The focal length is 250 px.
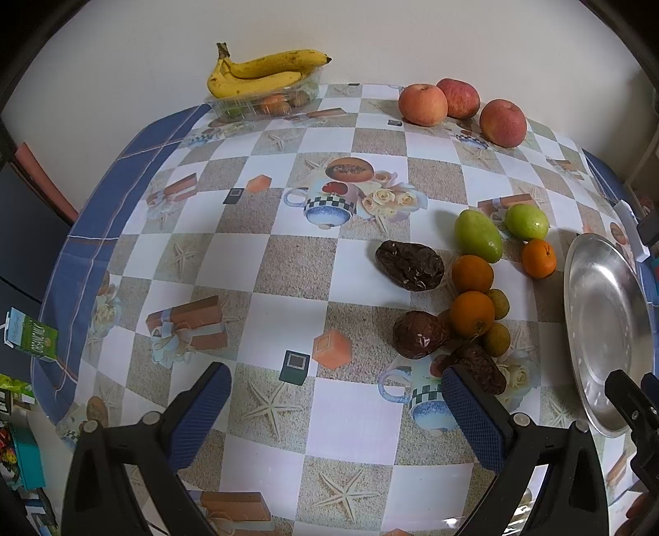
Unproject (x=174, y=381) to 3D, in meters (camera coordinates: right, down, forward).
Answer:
(-0.147, 0.084, 0.189)

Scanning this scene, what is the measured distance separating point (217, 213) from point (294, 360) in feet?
0.620

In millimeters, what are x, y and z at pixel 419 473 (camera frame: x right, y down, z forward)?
(65, 140, 148)

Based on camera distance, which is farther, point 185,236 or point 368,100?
point 368,100

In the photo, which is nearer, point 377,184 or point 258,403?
point 258,403

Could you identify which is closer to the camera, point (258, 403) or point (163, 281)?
point (258, 403)

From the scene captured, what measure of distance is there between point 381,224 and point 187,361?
0.223 m

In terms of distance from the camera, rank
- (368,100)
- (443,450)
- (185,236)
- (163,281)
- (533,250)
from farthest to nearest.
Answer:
1. (368,100)
2. (185,236)
3. (163,281)
4. (533,250)
5. (443,450)

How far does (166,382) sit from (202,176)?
26.6 centimetres

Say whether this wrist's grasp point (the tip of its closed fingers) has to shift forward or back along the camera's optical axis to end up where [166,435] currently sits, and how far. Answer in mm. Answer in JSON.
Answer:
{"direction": "back", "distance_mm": 74}

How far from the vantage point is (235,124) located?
345 millimetres

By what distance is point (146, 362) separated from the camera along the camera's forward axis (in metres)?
0.197

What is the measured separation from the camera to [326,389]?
7.13 inches

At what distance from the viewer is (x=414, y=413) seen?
0.167m

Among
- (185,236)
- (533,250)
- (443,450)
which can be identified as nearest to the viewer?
(443,450)

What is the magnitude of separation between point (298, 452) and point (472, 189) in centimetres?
31.3

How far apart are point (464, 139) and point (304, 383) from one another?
0.371 meters

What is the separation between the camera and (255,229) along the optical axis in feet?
0.806

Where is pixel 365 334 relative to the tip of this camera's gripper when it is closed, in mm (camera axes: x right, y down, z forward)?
(25, 0, 66)

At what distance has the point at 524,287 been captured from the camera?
0.653 feet

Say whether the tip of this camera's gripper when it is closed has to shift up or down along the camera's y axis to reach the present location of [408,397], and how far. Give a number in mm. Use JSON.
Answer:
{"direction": "down", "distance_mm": 46}

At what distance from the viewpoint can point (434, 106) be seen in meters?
0.260

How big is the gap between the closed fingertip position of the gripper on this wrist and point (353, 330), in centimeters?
7.0

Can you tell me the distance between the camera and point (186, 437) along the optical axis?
64mm

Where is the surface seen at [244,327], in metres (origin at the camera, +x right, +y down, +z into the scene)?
(-0.077, 0.032, 0.205)

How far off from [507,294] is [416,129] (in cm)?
25.6

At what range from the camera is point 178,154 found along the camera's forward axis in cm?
32.9
